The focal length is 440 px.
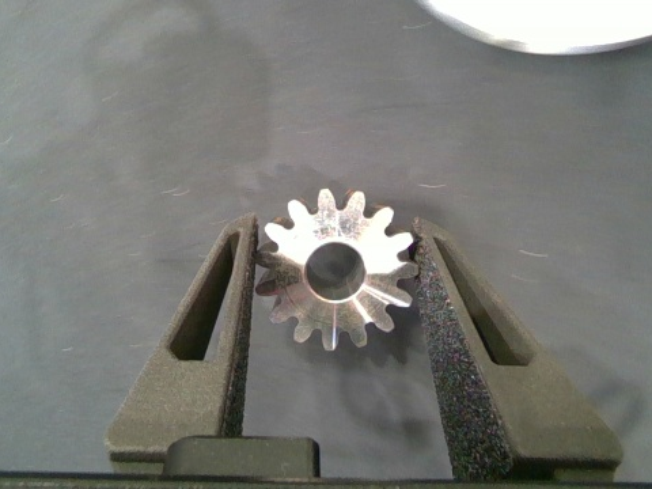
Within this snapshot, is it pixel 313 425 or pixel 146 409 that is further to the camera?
pixel 313 425

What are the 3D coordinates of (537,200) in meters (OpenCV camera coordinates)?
(0.075, -0.016, 0.163)

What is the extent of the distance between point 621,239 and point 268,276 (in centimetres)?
13.0

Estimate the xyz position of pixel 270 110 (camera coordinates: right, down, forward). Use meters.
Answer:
(-0.020, -0.049, 0.159)

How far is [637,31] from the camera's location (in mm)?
147

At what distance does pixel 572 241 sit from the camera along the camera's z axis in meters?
0.164

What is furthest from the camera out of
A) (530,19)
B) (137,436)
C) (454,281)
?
(530,19)

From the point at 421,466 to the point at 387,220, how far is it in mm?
105

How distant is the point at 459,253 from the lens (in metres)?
0.104

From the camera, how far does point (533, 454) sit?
65 mm

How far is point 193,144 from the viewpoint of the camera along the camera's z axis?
0.159 metres

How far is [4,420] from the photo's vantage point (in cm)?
16.5

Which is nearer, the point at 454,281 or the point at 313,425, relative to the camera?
the point at 454,281

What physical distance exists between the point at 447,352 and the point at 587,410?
28 millimetres

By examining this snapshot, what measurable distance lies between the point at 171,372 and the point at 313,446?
27 millimetres

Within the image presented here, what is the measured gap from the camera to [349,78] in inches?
6.25

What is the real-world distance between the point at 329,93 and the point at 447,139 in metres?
0.045

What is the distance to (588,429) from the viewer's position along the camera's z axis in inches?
2.70

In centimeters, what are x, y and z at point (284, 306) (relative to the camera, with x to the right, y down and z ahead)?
(-1.1, 1.7, 12.0)

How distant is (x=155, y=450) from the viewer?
6.1cm

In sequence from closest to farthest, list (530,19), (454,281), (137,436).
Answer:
1. (137,436)
2. (454,281)
3. (530,19)

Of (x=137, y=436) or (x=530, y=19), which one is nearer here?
(x=137, y=436)

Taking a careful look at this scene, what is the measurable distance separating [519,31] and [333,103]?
6.6 cm
